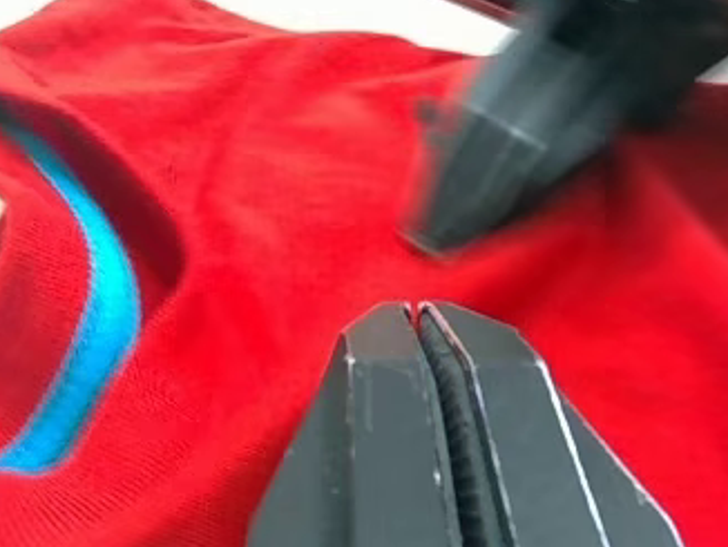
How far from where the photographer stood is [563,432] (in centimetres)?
7.0

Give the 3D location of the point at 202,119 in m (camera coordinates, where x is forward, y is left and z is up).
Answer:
(0.197, 0.037, 0.035)

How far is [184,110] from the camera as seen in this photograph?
0.642 ft

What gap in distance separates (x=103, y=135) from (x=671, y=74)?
0.384 ft

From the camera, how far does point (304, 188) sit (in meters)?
0.179

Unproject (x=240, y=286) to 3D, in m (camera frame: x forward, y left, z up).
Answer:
(0.156, 0.022, -0.002)

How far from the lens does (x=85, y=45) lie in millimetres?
218

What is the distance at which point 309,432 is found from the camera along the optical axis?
7.0 cm

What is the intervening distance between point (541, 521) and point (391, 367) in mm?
18

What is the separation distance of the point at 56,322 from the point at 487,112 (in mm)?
89

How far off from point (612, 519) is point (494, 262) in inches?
3.96

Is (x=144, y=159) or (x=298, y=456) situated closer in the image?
(x=298, y=456)

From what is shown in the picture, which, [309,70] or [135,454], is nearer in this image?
[135,454]

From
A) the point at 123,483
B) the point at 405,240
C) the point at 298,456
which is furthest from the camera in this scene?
the point at 405,240

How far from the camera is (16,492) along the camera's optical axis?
0.118m

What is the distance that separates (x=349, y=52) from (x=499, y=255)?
0.274ft

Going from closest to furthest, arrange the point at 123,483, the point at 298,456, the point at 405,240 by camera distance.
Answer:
the point at 298,456
the point at 123,483
the point at 405,240

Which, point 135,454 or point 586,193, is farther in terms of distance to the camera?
point 586,193

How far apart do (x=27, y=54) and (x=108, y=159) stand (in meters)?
0.054

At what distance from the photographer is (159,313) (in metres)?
0.151

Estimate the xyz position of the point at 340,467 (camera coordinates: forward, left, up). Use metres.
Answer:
(0.066, 0.002, -0.015)

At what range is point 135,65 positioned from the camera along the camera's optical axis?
217 mm

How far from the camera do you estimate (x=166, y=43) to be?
22.8cm
